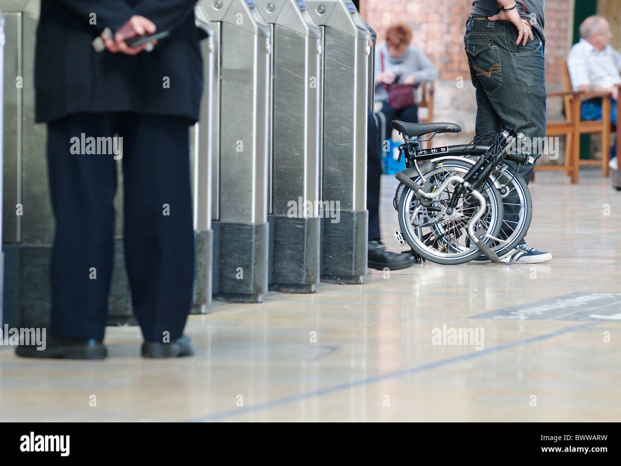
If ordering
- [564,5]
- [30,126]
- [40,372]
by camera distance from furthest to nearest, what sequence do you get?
[564,5]
[30,126]
[40,372]

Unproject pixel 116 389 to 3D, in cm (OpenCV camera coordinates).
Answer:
(-38, 31, 420)

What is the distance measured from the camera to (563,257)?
30.4 feet

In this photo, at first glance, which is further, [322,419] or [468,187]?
[468,187]

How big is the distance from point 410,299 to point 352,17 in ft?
4.10

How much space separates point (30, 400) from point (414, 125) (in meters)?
4.95

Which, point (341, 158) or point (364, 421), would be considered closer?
point (364, 421)

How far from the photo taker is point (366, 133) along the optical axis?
25.0 feet

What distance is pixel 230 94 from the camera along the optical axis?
6645mm

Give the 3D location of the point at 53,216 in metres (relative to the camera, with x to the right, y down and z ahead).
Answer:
(-0.61, -0.04, 5.11)

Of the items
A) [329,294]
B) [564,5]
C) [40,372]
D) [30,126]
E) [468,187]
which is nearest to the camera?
[40,372]

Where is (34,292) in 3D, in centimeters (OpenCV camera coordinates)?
(-71, 15, 555)

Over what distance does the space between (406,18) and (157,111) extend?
21907 mm

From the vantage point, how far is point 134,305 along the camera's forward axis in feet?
16.0

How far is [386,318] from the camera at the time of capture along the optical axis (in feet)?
19.8

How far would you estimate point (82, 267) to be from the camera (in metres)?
4.72

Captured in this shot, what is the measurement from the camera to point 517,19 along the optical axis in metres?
8.82

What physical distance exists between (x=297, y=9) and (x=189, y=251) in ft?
7.46

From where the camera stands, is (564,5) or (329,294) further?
(564,5)

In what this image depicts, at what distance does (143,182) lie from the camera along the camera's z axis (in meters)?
4.79

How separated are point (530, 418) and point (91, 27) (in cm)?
142

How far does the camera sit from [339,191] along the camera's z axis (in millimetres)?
7683

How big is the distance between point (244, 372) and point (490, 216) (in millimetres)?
4279
